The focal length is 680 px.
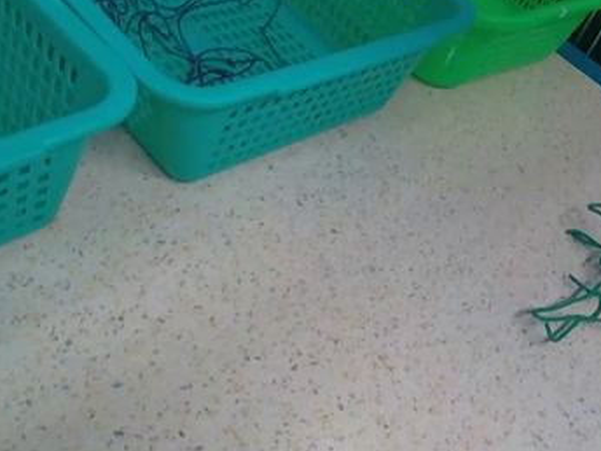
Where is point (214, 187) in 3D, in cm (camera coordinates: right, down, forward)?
(-5.5, -2.4, 46.4)

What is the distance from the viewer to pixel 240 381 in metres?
0.373

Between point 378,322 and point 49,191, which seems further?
point 378,322

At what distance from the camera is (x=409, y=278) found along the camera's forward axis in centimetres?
44.6

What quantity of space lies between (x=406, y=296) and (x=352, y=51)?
0.513 feet

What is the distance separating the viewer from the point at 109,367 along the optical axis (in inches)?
14.36

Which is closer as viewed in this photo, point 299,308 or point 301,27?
point 299,308

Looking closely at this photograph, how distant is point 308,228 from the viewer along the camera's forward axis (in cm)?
45.7

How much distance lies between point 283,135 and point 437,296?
15.1 cm

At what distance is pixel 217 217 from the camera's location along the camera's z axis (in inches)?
17.58

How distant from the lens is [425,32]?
1.477 feet

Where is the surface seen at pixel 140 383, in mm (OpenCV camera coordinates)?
(-81, 82, 362)

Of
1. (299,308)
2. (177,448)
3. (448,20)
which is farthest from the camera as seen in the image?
(448,20)

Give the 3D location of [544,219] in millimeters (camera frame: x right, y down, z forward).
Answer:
(191, -5, 515)

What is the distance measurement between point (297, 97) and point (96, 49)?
122mm

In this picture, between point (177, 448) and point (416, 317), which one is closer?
point (177, 448)

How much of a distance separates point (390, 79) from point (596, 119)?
254 millimetres

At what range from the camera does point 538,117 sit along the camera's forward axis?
0.608 m

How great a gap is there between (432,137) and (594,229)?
0.497 ft

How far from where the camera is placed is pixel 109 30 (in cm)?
37.9

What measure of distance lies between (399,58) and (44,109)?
21.0 cm

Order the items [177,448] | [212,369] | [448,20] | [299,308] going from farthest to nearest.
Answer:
[448,20] > [299,308] > [212,369] > [177,448]

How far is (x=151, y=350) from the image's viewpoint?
0.376m
